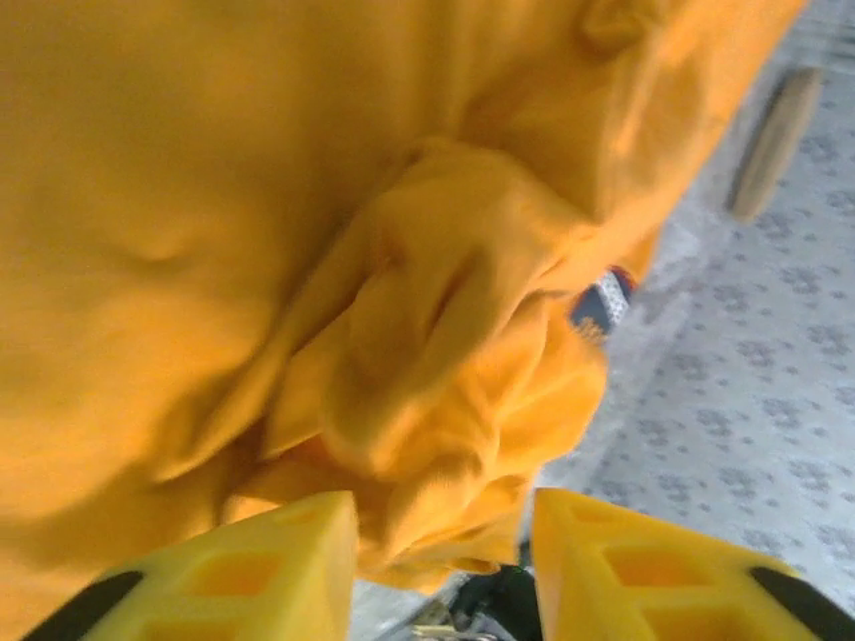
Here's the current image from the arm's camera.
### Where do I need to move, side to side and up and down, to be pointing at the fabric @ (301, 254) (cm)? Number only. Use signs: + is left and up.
4.2, 2.2

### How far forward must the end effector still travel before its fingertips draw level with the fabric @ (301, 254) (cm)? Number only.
8.1

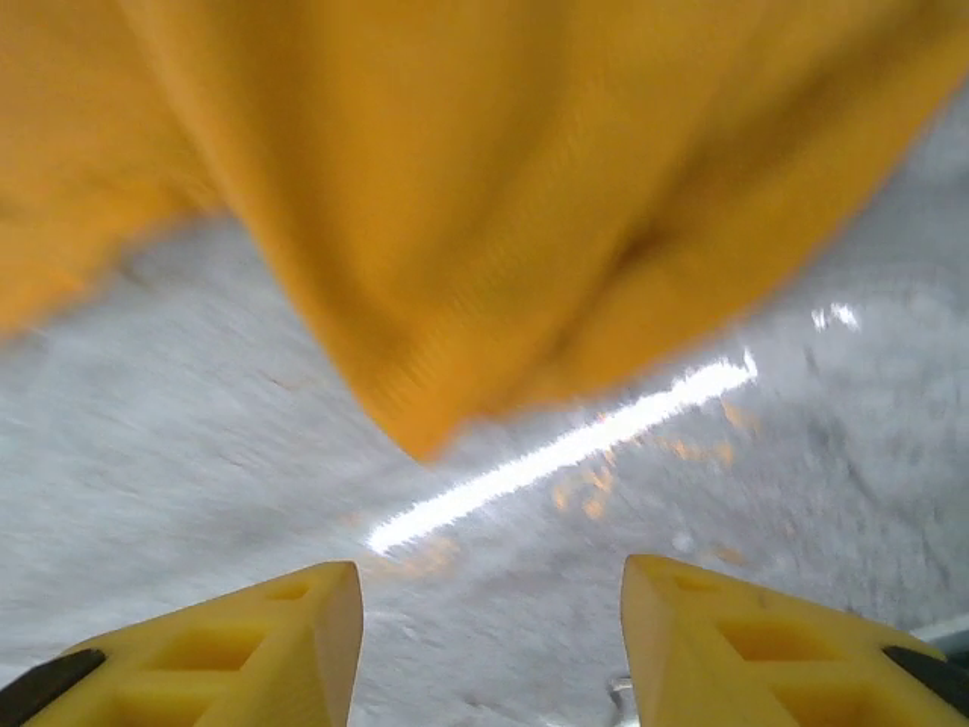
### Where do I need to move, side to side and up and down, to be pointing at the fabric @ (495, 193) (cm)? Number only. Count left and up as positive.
-0.1, 4.9

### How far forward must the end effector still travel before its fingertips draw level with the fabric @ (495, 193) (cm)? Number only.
7.3

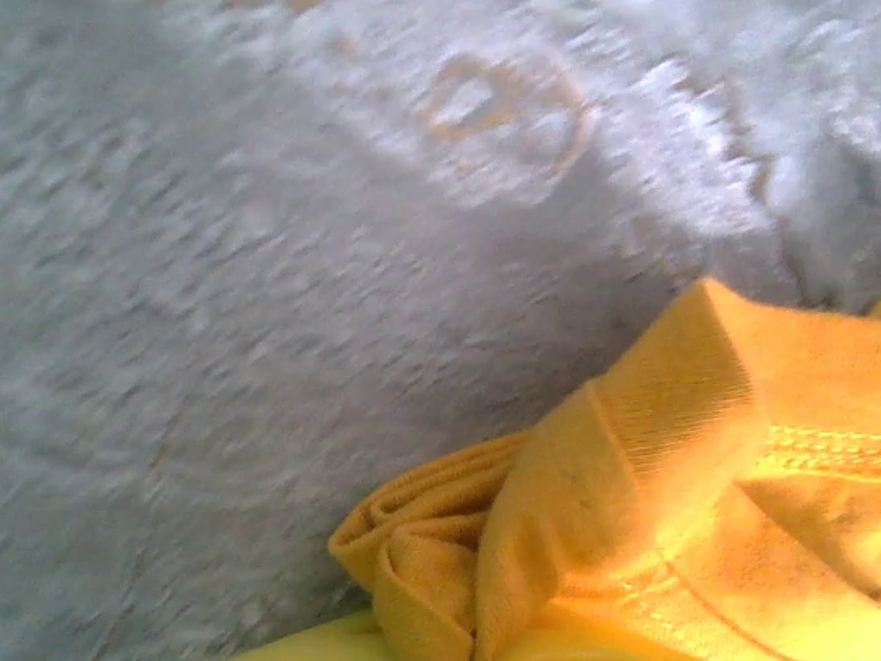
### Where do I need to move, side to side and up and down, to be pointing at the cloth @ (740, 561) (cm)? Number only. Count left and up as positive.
-4.4, 0.6

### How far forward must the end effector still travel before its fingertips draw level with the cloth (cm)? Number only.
0.6

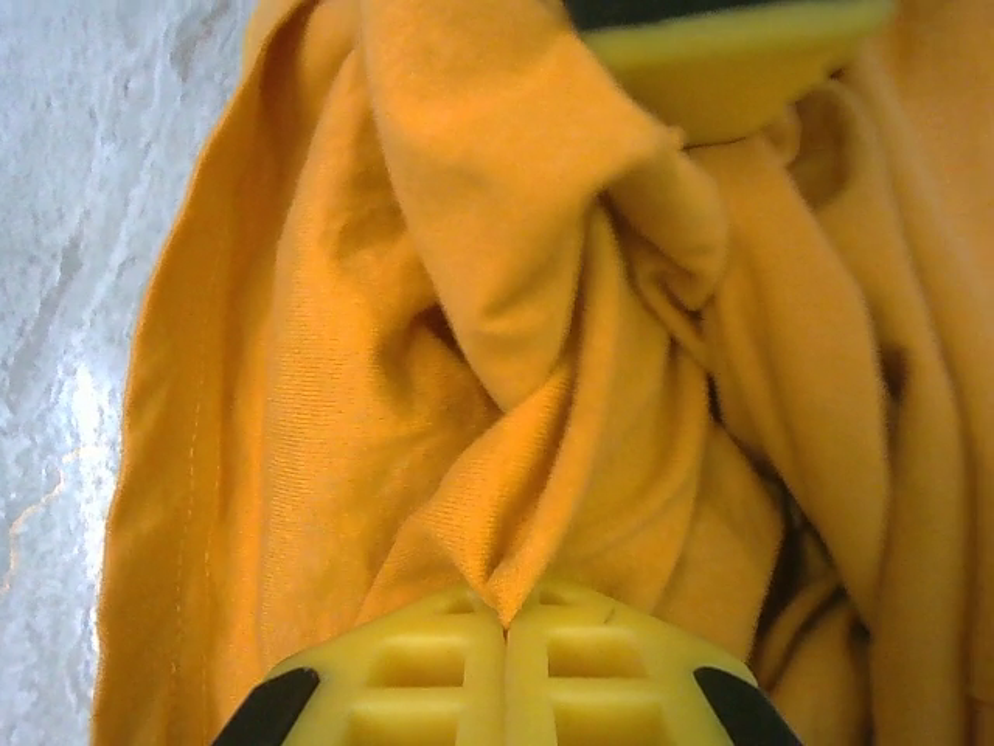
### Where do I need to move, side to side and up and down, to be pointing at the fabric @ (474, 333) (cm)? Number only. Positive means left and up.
0.4, 4.3

